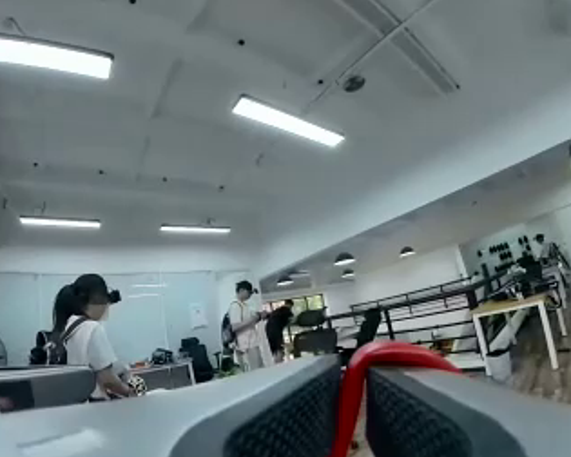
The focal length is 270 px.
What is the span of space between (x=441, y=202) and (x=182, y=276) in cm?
496.2

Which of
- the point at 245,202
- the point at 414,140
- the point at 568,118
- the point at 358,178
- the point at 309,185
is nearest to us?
the point at 568,118

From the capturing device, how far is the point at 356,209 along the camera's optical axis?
166.07 inches

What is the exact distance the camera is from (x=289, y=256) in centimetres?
563.0

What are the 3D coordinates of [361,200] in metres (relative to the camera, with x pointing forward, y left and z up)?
(4.141, -1.175, 0.442)

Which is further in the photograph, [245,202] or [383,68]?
[245,202]

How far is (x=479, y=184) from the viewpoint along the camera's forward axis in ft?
8.96

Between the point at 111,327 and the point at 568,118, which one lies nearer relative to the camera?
the point at 568,118

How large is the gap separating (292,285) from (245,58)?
4.98m

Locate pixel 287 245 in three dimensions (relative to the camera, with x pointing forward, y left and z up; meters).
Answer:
(5.692, -0.031, -0.355)

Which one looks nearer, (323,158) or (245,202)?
(323,158)

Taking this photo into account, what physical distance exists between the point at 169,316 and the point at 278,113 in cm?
449.1

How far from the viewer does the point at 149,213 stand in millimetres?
5622

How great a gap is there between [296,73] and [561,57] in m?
3.07

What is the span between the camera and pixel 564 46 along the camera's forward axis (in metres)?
1.67

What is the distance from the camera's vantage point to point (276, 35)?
239.5 cm

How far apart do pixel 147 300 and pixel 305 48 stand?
4952mm

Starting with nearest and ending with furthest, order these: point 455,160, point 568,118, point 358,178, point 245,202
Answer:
point 568,118 → point 455,160 → point 358,178 → point 245,202

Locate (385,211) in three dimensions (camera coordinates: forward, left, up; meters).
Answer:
(3.754, -1.425, 0.250)

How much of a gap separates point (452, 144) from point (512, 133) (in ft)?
2.49

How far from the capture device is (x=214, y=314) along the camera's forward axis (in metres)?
5.66

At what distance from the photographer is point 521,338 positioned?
2885mm

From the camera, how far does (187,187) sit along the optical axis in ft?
16.80
